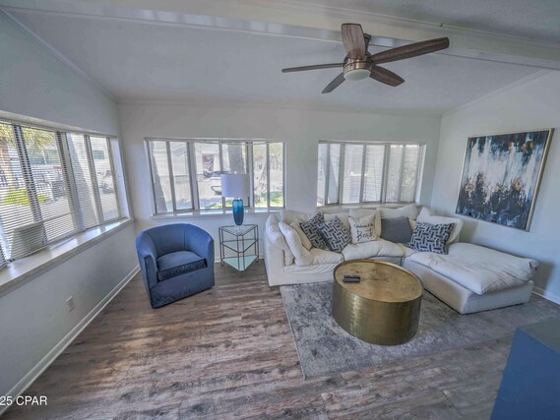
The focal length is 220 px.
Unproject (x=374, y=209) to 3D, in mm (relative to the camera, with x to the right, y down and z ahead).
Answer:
(1678, -18, 3763)

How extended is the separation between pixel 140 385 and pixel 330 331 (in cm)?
157

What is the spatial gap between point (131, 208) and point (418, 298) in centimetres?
384

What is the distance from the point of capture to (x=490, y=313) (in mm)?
2260

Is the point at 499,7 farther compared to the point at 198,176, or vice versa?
the point at 198,176

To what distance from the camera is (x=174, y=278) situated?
8.35 feet

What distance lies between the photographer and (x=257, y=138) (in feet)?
11.5

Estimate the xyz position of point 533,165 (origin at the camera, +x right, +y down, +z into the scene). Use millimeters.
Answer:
(3179, -554, 2559)

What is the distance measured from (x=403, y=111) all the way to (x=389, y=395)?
3.95 meters

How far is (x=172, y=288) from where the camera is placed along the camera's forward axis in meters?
2.55

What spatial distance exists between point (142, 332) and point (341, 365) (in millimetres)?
1857

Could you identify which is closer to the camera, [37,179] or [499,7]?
[499,7]

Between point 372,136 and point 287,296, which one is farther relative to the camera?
point 372,136

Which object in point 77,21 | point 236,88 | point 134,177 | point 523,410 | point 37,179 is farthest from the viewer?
point 134,177

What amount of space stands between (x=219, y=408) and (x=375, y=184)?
157 inches

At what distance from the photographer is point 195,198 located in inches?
145

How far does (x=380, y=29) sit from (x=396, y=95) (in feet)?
5.42

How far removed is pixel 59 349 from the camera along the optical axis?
1.97 meters

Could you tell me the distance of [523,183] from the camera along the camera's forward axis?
2.67m

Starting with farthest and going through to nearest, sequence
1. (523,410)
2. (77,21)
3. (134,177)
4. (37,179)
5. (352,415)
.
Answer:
(134,177)
(37,179)
(77,21)
(352,415)
(523,410)

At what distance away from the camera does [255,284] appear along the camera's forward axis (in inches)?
117

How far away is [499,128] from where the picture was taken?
9.65ft

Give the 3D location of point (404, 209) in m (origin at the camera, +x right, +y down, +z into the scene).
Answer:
(2.18, -0.02, 3.71)
